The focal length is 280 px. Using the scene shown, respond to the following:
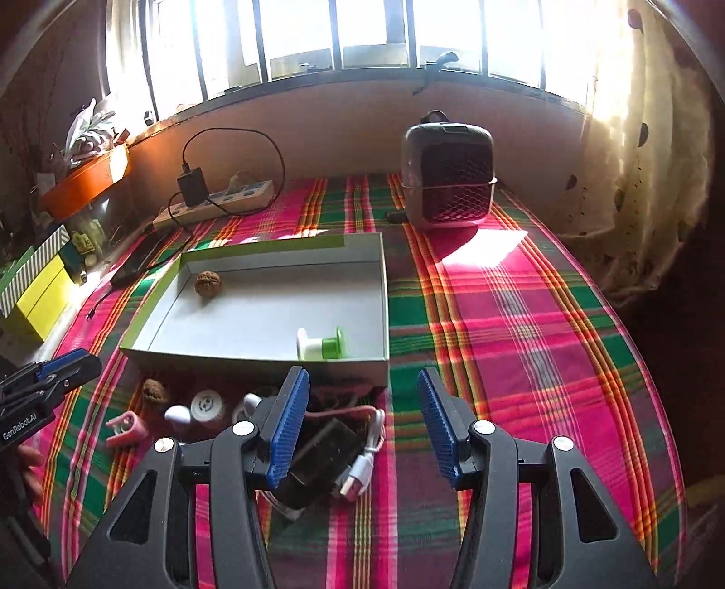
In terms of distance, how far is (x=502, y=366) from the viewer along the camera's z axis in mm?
191

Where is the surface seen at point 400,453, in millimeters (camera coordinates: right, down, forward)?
(25, 93, 155)

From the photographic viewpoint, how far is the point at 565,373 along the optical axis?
17.6cm

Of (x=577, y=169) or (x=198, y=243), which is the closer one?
(x=198, y=243)

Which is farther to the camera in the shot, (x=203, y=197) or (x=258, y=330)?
(x=203, y=197)

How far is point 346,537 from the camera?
117mm

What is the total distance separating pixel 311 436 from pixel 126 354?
19.0 centimetres

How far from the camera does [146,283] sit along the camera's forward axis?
1.025 ft

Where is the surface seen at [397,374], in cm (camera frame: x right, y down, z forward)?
(2.6, 5.1, 19.6)

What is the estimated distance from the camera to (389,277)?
274mm

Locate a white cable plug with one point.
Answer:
[357, 473]

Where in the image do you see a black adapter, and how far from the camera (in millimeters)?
(324, 453), 140 millimeters

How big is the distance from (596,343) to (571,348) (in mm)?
37

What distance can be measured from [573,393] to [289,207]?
443mm

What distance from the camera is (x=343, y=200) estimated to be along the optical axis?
0.426m

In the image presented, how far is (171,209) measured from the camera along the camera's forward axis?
457 mm

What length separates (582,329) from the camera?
204mm

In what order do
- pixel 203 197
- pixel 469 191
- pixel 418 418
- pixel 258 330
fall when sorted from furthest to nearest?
pixel 203 197 → pixel 469 191 → pixel 258 330 → pixel 418 418

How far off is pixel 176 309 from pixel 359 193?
1.086ft
